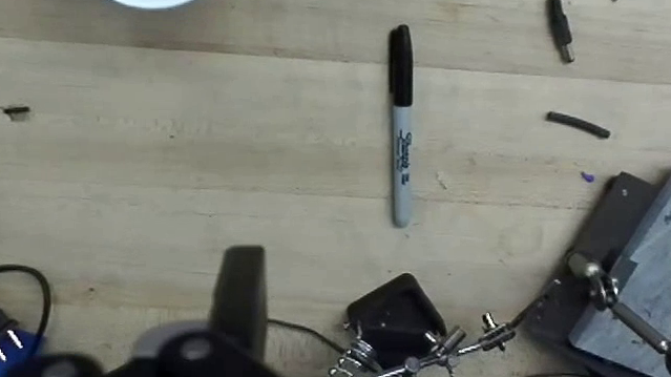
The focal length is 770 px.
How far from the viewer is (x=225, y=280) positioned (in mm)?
138

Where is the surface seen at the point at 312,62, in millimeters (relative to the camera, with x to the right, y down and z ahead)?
(-15, -80, 487)

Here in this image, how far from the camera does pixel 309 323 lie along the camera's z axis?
1.818ft

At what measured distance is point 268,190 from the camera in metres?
0.516

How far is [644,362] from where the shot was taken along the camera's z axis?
0.549 metres

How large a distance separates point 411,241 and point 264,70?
15.6cm

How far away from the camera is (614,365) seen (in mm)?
567

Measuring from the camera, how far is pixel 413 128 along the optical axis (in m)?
0.507

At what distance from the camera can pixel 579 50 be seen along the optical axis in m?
0.497

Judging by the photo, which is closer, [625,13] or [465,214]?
[625,13]

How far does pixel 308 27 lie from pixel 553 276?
0.821 feet

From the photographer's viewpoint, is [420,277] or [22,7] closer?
[22,7]

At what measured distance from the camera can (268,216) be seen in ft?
1.714

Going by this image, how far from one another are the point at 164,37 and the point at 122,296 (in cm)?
18.4

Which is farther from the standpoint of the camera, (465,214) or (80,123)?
(465,214)

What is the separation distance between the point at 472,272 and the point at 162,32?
26.7 cm

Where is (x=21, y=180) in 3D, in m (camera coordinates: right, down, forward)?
(-0.204, -0.005, 0.500)

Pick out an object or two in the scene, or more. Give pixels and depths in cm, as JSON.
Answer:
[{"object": "pen", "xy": [402, 139], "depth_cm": 49.9}]
